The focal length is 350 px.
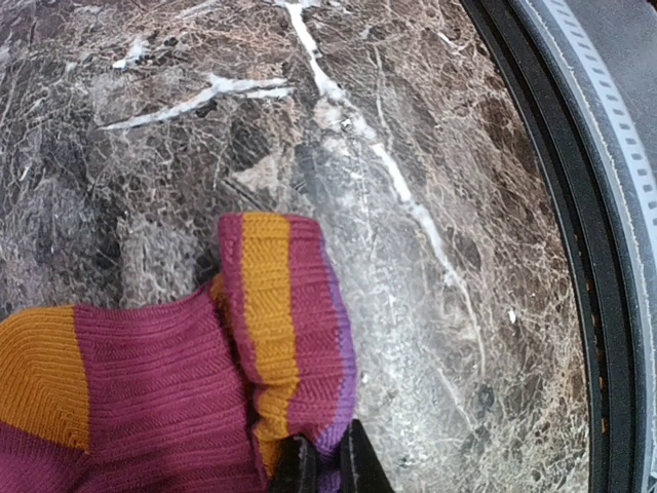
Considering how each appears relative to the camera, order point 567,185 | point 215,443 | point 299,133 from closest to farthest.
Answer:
point 215,443 → point 299,133 → point 567,185

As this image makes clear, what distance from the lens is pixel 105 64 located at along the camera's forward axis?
112 millimetres

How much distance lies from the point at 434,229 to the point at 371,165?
3.2 cm

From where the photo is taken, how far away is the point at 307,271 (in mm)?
89

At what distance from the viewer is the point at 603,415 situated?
126 millimetres

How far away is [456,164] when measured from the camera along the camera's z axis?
130 millimetres

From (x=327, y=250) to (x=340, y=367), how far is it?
0.041m

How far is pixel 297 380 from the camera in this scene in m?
0.082

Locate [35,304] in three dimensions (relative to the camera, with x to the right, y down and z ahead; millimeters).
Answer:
(-96, 19, 91)

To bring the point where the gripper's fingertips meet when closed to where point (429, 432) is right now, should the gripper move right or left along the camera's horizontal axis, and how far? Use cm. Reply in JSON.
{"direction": "right", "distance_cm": 3.6}

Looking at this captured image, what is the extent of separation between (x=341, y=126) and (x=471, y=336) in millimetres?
90

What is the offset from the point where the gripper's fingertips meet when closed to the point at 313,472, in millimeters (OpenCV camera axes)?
(-4, -3, -23)

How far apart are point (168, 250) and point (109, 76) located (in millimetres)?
78

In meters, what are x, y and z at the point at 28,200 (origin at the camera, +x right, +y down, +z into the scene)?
(-0.106, -0.017, 0.097)

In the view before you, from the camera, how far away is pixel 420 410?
109mm

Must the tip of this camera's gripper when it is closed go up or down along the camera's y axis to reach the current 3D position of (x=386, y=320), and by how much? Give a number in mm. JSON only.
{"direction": "up", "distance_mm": 30}

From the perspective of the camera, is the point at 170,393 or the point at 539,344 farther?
the point at 539,344

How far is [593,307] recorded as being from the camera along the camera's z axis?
0.135 m

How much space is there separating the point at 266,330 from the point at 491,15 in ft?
0.682

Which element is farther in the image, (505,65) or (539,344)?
(505,65)

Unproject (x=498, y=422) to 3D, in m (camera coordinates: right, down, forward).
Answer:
(0.069, 0.067, 0.113)

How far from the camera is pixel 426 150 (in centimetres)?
12.9

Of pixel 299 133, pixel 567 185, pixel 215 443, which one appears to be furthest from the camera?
pixel 567 185

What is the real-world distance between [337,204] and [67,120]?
0.357 ft

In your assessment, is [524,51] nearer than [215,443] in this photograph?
No

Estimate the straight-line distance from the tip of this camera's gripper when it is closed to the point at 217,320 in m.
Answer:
0.046

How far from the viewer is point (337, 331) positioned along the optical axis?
0.088 meters
